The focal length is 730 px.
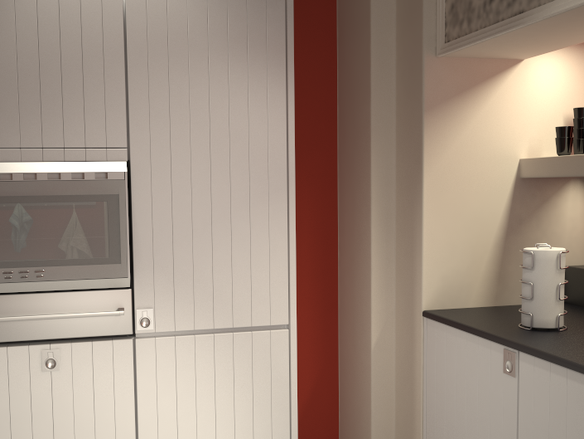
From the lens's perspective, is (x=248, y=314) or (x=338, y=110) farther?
(x=338, y=110)

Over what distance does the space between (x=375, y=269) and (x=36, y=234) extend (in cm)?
152

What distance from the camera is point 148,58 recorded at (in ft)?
9.00

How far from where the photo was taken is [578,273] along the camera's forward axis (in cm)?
325

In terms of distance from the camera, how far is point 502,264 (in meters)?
3.25

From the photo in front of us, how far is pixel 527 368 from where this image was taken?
2453 millimetres

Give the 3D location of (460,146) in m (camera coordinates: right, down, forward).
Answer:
(0.71, -0.31, 3.17)

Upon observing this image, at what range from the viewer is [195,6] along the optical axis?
9.15ft

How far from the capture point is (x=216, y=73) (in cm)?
282

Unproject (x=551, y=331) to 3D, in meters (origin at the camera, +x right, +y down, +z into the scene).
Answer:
(0.93, 0.40, 2.68)

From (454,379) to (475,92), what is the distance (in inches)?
47.3

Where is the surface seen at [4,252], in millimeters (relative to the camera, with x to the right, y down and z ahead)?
(-1039, 119, 2596)

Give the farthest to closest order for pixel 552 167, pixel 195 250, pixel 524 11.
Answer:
pixel 552 167 → pixel 195 250 → pixel 524 11

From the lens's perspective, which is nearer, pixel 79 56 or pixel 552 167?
pixel 79 56

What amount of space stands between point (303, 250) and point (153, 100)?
1278mm

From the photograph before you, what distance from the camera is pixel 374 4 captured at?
3.32 metres

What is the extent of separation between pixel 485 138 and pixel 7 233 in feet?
6.50

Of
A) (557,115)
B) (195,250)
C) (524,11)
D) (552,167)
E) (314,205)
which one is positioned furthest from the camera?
(314,205)

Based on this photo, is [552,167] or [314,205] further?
[314,205]

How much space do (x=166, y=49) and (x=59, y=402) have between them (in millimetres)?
1384

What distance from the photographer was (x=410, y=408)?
3.27 metres

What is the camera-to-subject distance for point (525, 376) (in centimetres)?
246

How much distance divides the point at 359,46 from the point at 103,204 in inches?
57.6
